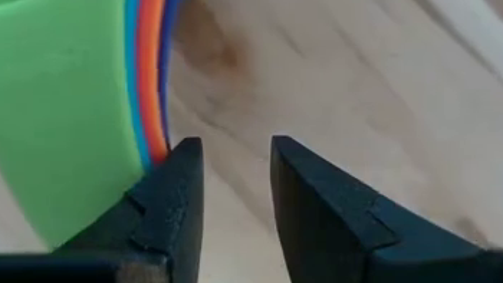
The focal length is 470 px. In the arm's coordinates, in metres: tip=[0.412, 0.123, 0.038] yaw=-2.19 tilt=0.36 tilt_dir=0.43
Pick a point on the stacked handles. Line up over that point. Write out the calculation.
Stacked handles: pixel (154, 104)
Going straight down, the gripper lands at: (271, 111)
Gap right in the image ~ -0.015 m
Gap up in the image ~ 0.015 m
Image right, in the arm's axes = (cos(yaw), sin(yaw)) = (cos(-2.19), sin(-2.19)) = (-0.580, -0.814)
Image up, in the arm's axes = (-sin(yaw), cos(yaw)) = (0.814, -0.580)
Move = gap right * image right + gap up * image up = -0.015 * (-0.580, -0.814) + 0.015 * (0.814, -0.580) = (0.021, 0.004) m
Target = tip + move = (0.412, 0.123) + (0.021, 0.004) = (0.433, 0.127) m
Distance to move = sqrt(0.021**2 + 0.004**2) = 0.021 m
Lined up already (within 0.02 m)? 0.021 >= 0.02, so no
